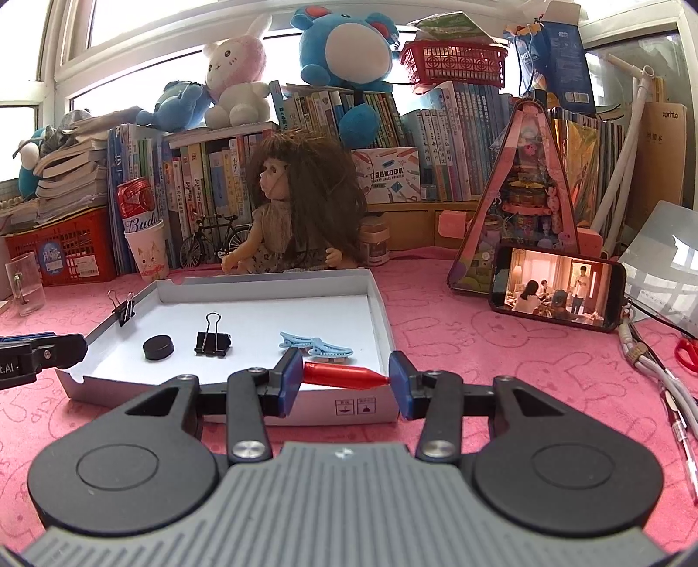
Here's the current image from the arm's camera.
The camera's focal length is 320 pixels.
How far away from the viewer does pixel (139, 261) sit, in inches? Roughly is fine.

Estimated at 20 in.

Say how far pixel (118, 219) is from pixel (139, 261). Measure in inches. Roughly is fine.

5 in

Depth to pixel (434, 186), please. Measure in inches. Roughly is fine.

The depth is 22 in.

Where along the depth axis is pixel (118, 219), counting from the camera, in inches? Roughly is fine.

21 in from the camera.

what is the distance from camera to pixel (473, 279) minus the distance to pixel (543, 128)
Measure in inches. Roughly is fine.

4 in behind.

How long would a straight line from pixel (434, 186) to pixel (543, 128) be, in inches? Roughly is fine.

I get 11 in.

